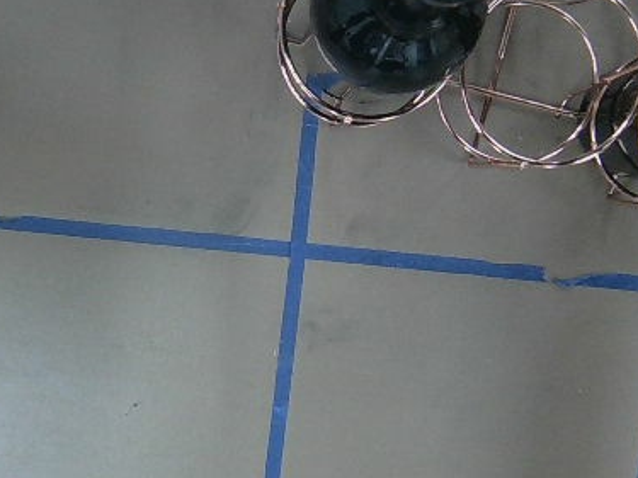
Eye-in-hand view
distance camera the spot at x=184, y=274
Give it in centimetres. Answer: 49 cm
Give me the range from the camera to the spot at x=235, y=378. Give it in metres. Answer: 0.49 m
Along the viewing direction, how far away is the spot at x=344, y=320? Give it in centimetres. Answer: 50 cm
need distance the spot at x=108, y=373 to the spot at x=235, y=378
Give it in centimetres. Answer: 8 cm
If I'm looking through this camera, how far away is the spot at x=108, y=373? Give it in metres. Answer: 0.49 m
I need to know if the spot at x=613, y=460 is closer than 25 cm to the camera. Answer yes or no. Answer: No
